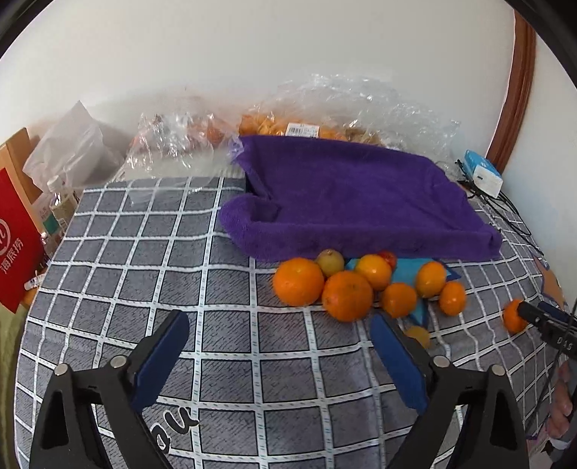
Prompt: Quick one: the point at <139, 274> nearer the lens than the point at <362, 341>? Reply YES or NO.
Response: NO

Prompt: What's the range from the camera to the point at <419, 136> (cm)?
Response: ~42.9 cm

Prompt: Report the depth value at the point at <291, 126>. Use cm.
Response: ~39.2 cm

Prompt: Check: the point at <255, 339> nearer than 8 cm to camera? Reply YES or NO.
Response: NO

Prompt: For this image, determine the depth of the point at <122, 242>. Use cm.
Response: ~20.6 cm

